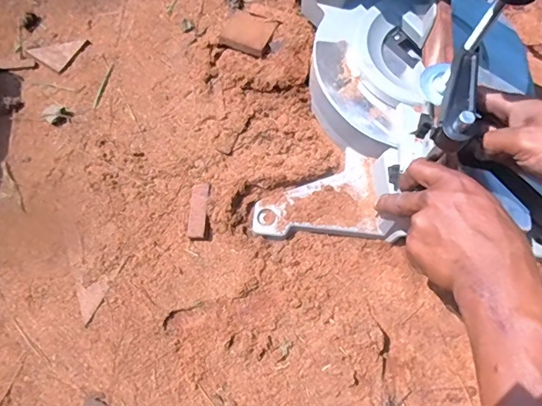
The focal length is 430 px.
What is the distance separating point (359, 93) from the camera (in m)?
0.505

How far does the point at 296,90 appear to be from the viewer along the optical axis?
1.839 feet

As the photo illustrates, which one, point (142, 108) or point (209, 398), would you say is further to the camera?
point (142, 108)

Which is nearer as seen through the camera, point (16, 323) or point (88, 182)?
point (16, 323)

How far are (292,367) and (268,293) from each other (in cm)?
8.3

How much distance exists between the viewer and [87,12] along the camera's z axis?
62.3 centimetres

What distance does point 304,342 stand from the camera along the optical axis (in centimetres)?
46.8

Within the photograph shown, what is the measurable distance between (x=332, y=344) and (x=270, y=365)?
70mm

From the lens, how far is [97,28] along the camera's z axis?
612 mm

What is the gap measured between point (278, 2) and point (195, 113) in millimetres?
214

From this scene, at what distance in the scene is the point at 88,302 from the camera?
1.564 feet

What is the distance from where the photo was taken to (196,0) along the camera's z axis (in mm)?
621

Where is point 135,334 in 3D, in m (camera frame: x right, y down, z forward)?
(-0.144, 0.140, 0.462)

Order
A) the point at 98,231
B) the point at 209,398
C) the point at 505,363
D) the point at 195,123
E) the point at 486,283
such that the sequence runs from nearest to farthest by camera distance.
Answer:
the point at 505,363
the point at 486,283
the point at 209,398
the point at 98,231
the point at 195,123

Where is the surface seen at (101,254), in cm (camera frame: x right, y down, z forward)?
(-19.4, 5.9, 49.3)

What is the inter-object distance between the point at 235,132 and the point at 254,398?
1.011 ft

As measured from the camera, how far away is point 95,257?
49.2 cm

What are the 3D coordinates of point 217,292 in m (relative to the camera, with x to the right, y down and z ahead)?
(-0.060, 0.100, 0.485)

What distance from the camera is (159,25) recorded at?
60.9cm

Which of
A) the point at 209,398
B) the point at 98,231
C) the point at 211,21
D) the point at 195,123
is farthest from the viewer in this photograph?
the point at 211,21

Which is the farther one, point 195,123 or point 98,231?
point 195,123

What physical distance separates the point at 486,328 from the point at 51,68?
23.51 inches

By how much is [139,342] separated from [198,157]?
22.6 centimetres
